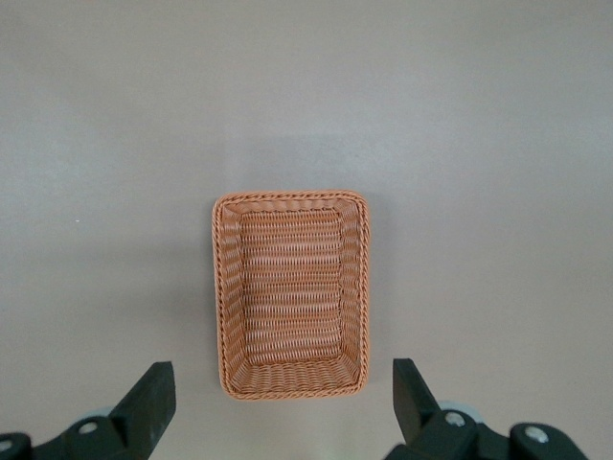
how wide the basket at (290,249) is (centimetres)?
24.1cm
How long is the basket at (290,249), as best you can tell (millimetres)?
343mm
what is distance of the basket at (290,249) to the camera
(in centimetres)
63.7cm
